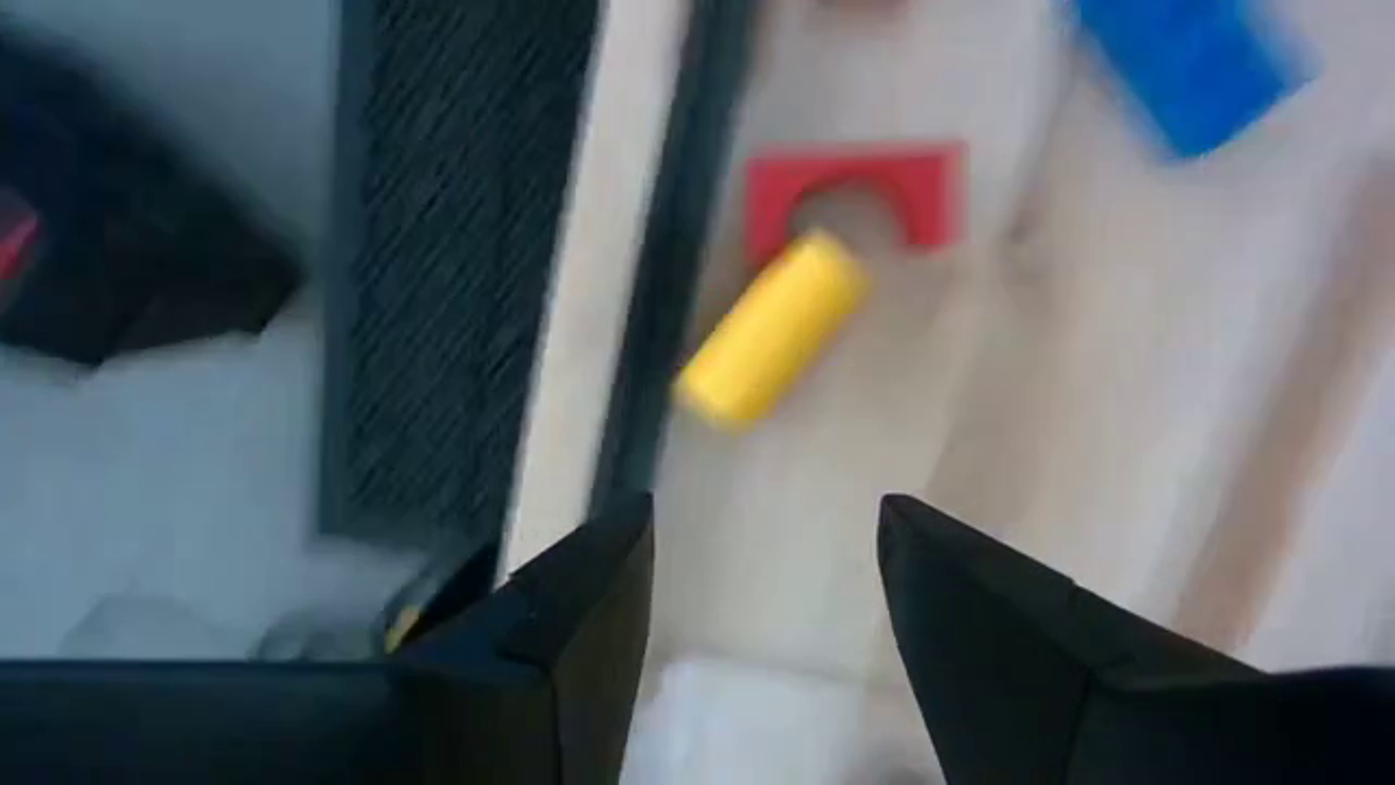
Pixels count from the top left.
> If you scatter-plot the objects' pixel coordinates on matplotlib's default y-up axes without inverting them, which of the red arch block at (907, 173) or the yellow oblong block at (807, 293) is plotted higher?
The yellow oblong block
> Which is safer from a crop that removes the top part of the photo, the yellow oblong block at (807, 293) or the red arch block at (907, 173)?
The yellow oblong block
